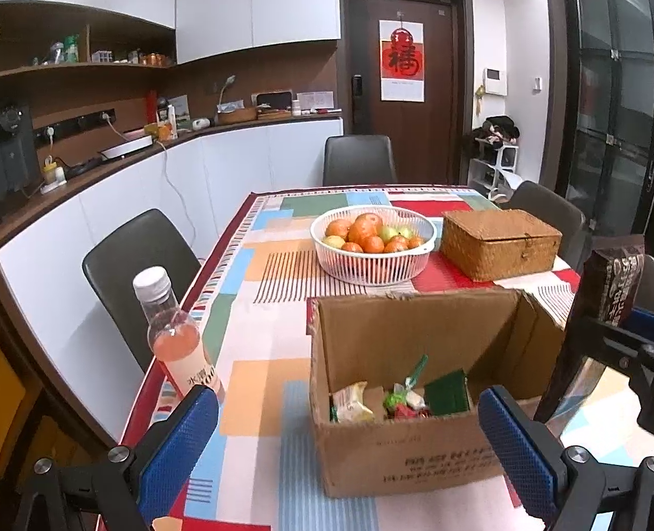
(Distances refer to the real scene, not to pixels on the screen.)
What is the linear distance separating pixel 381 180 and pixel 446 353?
1454 mm

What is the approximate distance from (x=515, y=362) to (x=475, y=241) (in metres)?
0.293

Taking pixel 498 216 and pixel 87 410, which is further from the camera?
pixel 87 410

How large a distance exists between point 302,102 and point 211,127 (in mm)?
629

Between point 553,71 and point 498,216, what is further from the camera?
point 553,71

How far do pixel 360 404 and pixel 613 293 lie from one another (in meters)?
0.272

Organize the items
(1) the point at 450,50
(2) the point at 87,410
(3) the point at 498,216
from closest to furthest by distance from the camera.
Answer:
(3) the point at 498,216
(2) the point at 87,410
(1) the point at 450,50

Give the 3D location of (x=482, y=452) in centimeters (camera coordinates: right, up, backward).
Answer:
(12.8, -15.2, -20.6)

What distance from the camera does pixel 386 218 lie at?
0.756 meters

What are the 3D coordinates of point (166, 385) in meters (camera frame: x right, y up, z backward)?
(-0.236, -0.167, -0.396)

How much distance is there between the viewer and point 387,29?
6.109ft

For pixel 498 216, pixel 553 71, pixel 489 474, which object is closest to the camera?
pixel 489 474

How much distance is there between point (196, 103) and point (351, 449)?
2379 mm

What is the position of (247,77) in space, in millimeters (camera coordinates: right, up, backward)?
(-558, 1305, -1874)

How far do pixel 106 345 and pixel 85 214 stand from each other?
44.7 cm

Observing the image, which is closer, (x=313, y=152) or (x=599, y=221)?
(x=599, y=221)

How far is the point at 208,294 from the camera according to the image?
0.583m

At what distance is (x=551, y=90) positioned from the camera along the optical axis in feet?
4.394

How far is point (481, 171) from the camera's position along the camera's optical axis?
2.109m

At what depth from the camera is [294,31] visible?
59.23 inches

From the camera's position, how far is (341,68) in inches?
73.85

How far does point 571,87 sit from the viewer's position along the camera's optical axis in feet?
4.070

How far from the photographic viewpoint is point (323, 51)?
180.9cm
